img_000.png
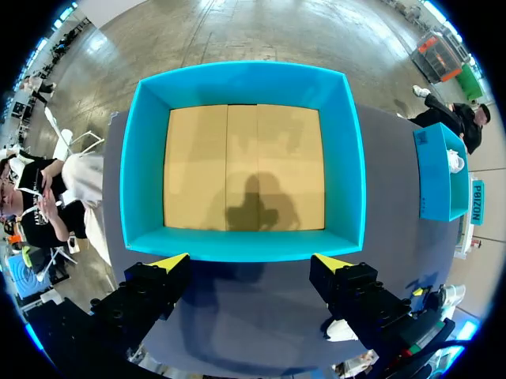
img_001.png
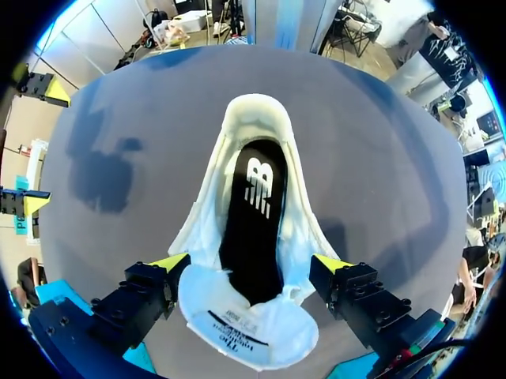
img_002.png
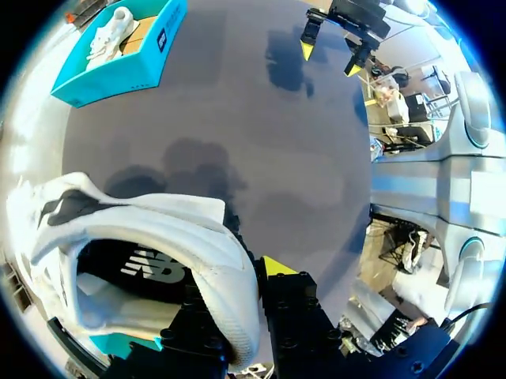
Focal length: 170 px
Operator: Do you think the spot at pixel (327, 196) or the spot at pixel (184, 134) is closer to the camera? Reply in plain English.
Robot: Comparing the spot at pixel (327, 196) with the spot at pixel (184, 134), the nearer to the camera is the spot at pixel (184, 134).
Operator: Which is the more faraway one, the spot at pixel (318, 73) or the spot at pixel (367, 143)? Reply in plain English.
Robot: Of the spot at pixel (318, 73) and the spot at pixel (367, 143), the one farther from the camera is the spot at pixel (367, 143).
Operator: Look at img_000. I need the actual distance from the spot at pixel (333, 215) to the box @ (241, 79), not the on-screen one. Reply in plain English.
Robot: The distance from the spot at pixel (333, 215) to the box @ (241, 79) is 31.0 cm.
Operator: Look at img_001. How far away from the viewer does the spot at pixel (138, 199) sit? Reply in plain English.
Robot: The spot at pixel (138, 199) lies at roughly 21.2 cm from the camera.
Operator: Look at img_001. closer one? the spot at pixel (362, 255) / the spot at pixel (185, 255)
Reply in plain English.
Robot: For the spot at pixel (362, 255) versus the spot at pixel (185, 255), closer to the camera is the spot at pixel (185, 255).
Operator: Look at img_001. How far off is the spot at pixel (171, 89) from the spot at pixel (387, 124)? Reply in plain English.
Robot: The segment joining the spot at pixel (387, 124) and the spot at pixel (171, 89) has a length of 40.8 cm.
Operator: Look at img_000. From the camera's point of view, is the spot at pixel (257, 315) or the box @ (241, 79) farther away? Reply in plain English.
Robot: Of the pair the box @ (241, 79) and the spot at pixel (257, 315), the one farther out is the spot at pixel (257, 315).
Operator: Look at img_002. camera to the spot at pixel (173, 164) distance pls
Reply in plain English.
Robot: The picture puts the spot at pixel (173, 164) at a depth of 32.4 cm.
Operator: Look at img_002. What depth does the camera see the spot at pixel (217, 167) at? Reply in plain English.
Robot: The spot at pixel (217, 167) is at a depth of 34.6 cm.
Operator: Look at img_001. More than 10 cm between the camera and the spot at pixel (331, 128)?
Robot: yes
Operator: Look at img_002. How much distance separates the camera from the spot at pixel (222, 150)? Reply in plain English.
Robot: The picture puts the spot at pixel (222, 150) at a depth of 34.5 cm.
